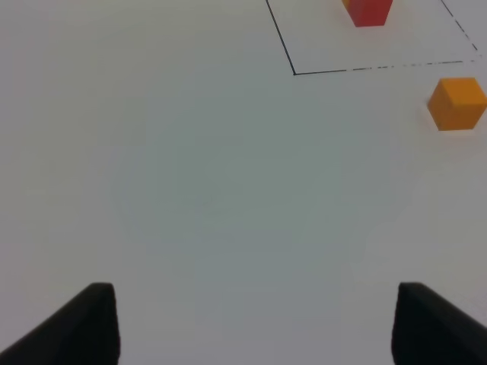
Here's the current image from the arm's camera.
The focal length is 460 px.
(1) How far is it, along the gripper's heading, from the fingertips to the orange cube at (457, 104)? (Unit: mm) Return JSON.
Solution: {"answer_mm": 332}
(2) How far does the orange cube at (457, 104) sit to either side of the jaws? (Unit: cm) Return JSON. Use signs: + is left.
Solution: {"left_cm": -19.7}
